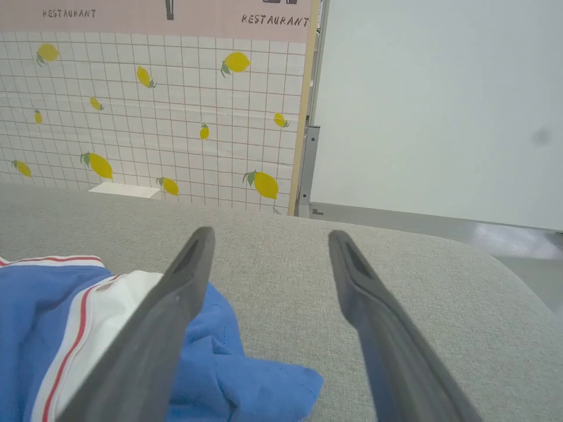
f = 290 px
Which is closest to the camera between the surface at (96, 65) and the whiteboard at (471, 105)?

surface at (96, 65)

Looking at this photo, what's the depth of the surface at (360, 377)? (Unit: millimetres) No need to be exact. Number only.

219

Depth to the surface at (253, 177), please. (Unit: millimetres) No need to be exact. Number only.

946

